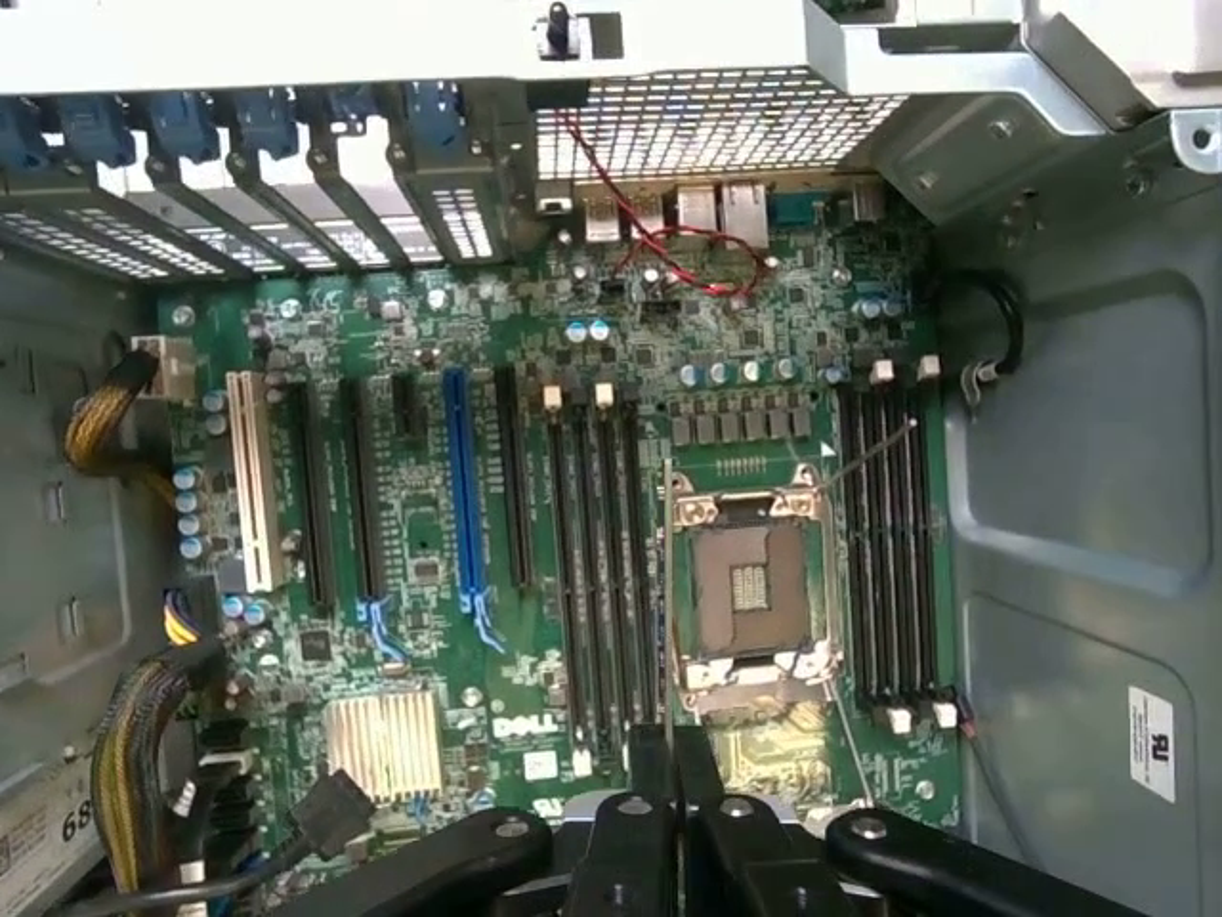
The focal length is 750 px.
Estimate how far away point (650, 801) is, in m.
0.10
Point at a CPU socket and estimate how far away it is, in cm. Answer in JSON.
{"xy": [757, 593], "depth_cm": 32.3}
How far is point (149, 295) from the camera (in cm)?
29.7
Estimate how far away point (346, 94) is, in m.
0.18
